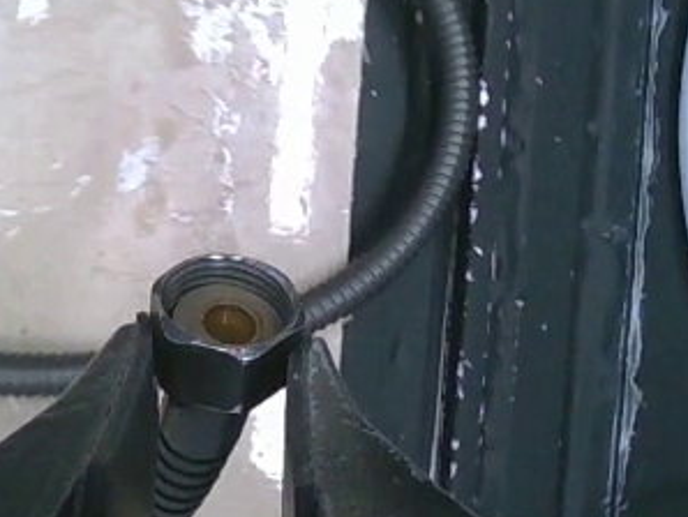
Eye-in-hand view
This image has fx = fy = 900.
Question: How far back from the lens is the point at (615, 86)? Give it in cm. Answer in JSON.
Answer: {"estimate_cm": 31.8}

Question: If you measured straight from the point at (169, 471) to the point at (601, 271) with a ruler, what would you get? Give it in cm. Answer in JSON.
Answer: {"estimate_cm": 21.2}

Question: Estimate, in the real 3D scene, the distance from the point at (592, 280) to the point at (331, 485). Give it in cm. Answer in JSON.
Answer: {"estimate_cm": 25.1}

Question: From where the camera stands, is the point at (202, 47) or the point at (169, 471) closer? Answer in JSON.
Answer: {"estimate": "point at (169, 471)"}

